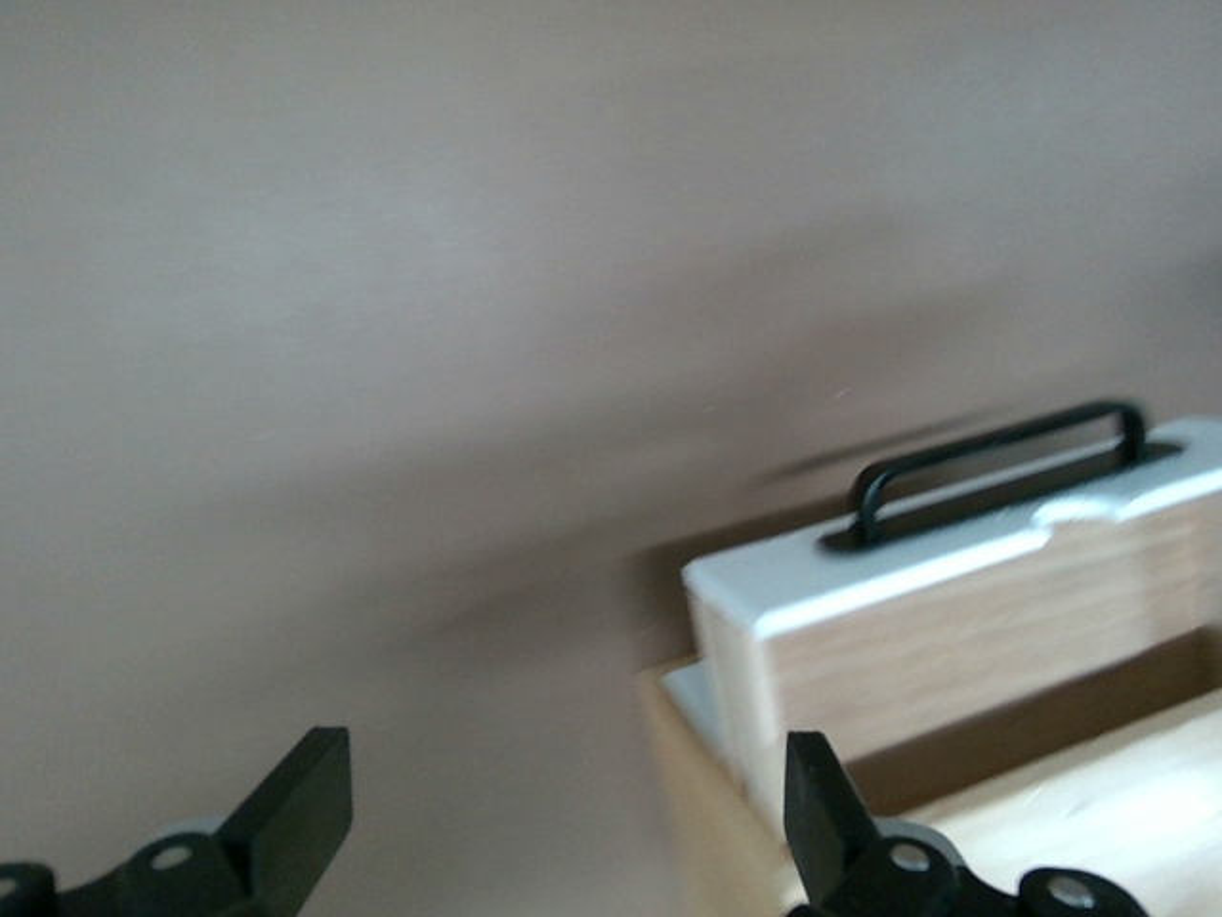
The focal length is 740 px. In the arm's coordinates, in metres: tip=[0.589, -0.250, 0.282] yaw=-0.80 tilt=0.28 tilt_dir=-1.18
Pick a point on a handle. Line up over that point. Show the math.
Handle: pixel (1131, 425)
Where the gripper would land: (473, 484)
Offset right in the image: about 0.312 m
Offset up in the image: about 0.039 m
Image right, in the arm's axes = (cos(yaw), sin(yaw)) = (cos(-0.80), sin(-0.80)) = (0.697, -0.717)
Image up, in the arm's axes = (-sin(yaw), cos(yaw)) = (0.717, 0.697)
Move = offset right * image right + offset up * image up = 0.312 * (0.697, -0.717) + 0.039 * (0.717, 0.697) = (0.245, -0.197) m
Target = tip + move = (0.589, -0.250) + (0.245, -0.197) = (0.834, -0.447) m
Length of the move = sqrt(0.245^2 + (-0.197)^2) = 0.314 m
Lined up already (within 0.02 m)? 0.314 >= 0.02, so no
